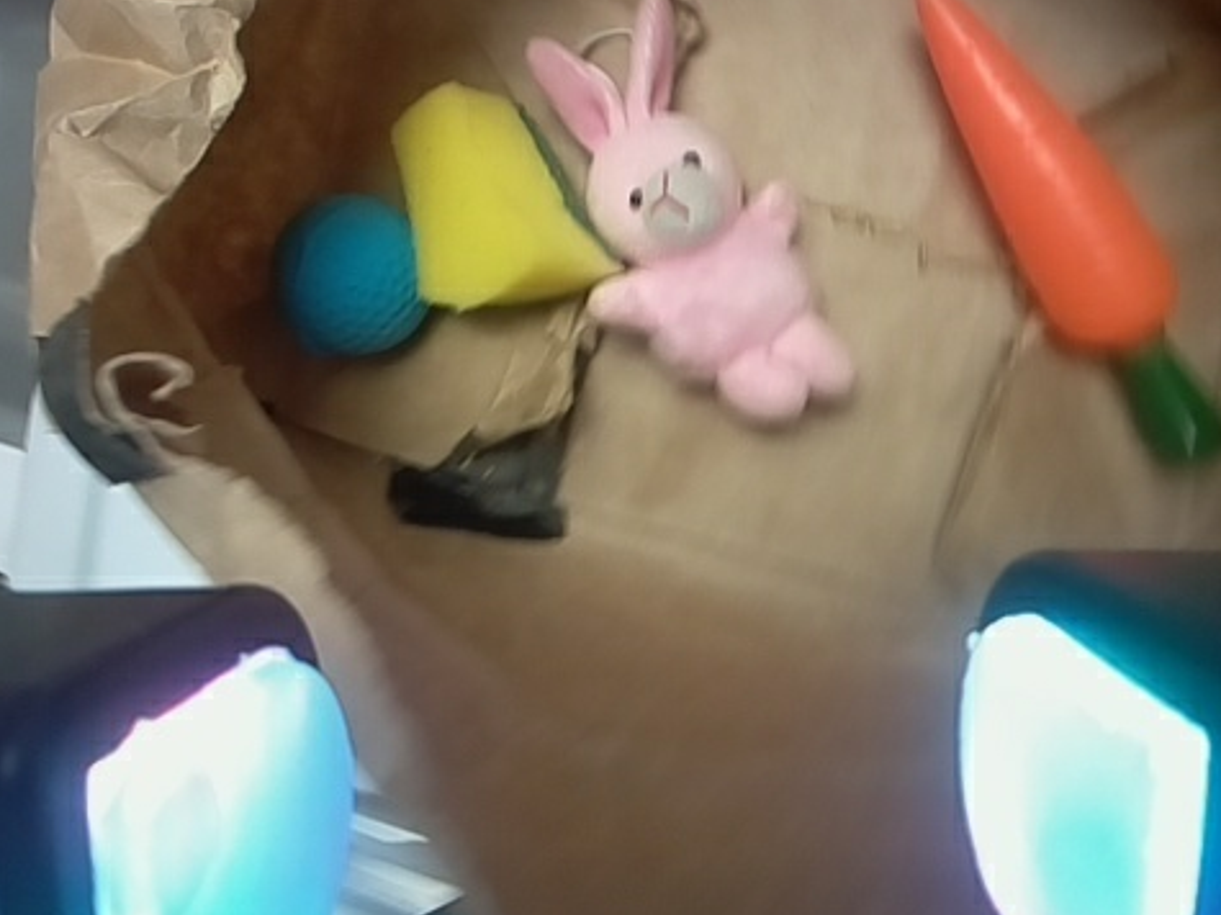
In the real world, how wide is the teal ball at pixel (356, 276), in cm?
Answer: Around 3.4 centimeters, I'd say.
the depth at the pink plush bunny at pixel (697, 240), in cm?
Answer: It's about 19.5 centimeters away.
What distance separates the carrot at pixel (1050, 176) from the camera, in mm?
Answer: Maybe 192 millimeters.
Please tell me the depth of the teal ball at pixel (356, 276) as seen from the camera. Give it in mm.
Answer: It's 207 millimeters away.
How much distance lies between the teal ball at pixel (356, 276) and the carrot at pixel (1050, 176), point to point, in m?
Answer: Roughly 0.165 meters in a straight line.
